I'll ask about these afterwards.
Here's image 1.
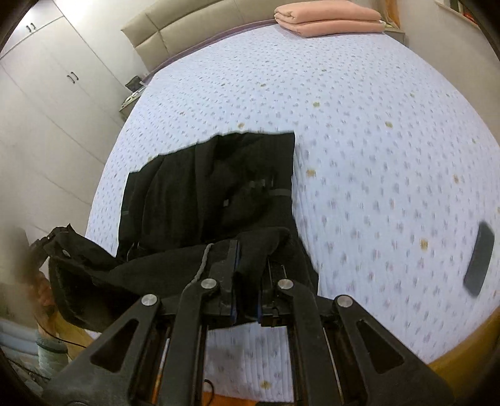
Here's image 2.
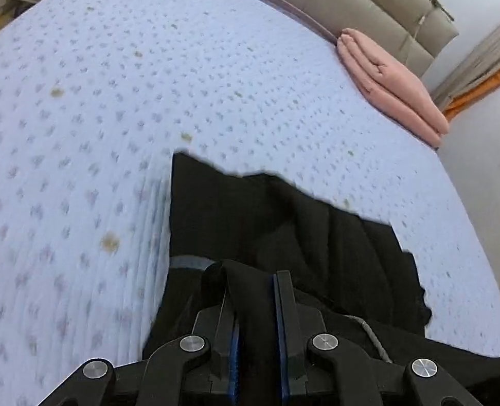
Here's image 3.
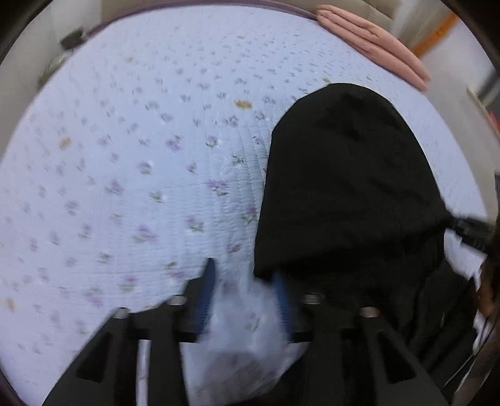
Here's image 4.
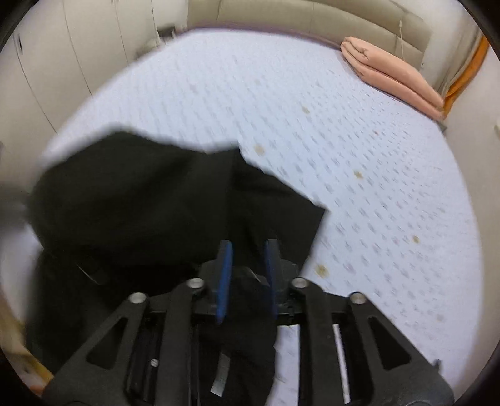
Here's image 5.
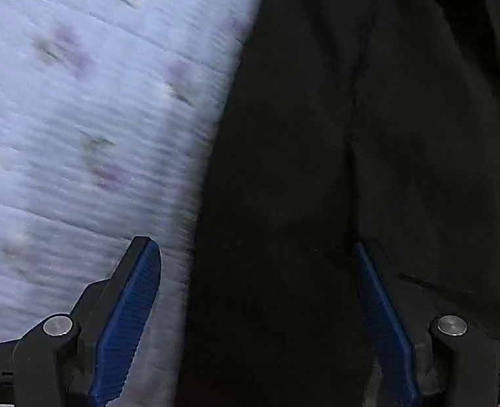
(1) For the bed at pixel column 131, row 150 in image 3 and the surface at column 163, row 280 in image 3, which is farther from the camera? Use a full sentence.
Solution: The bed at pixel column 131, row 150 in image 3 is the more distant one.
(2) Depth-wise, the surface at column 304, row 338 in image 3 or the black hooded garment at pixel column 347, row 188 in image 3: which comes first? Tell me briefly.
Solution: The surface at column 304, row 338 in image 3, it seems.
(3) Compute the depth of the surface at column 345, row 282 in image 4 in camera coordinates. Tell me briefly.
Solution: Estimated at 0.320 m.
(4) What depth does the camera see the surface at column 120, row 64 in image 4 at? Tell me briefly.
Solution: It's 1.036 m away.
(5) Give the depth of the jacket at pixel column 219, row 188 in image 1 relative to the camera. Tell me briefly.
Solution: I'd estimate 0.338 m.
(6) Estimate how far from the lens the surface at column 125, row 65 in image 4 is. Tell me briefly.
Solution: Depth: 1.090 m.
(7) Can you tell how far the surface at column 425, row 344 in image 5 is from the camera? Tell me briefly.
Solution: Roughly 0.073 m from the viewpoint.
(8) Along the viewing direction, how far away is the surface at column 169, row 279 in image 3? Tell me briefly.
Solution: It's about 0.117 m away.
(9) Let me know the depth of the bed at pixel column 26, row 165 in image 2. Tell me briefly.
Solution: 0.312 m.
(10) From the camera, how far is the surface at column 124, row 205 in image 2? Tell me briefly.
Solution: 0.363 m.
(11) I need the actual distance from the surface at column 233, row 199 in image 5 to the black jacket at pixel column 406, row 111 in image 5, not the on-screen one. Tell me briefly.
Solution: My estimate is 0.092 m.
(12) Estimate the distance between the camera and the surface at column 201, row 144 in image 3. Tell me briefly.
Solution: The depth is 0.160 m.
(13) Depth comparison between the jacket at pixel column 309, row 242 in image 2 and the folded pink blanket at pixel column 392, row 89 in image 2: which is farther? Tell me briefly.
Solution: I think the folded pink blanket.
